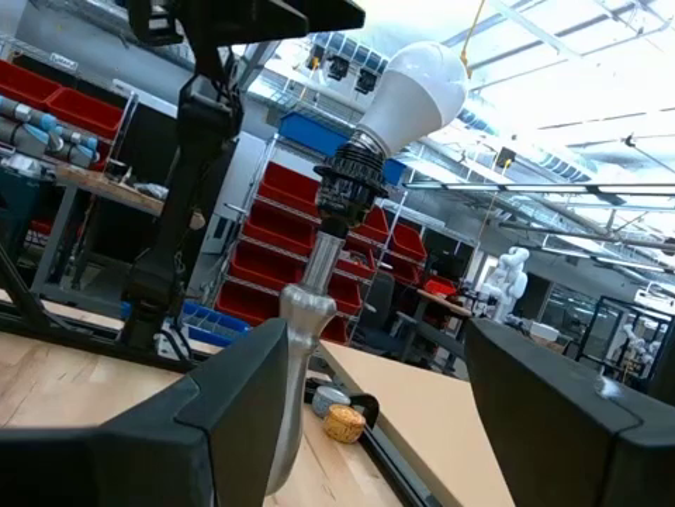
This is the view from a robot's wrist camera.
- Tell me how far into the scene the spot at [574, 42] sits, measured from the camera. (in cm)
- 360.3 centimeters.
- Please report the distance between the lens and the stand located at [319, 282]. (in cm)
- 30.7 centimeters.
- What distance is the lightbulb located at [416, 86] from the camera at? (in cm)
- 29.3 centimeters.
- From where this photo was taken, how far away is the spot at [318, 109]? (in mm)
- 4756 millimeters.
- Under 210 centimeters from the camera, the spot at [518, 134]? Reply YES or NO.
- NO.
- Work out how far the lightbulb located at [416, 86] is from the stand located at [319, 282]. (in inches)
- 5.6 inches.
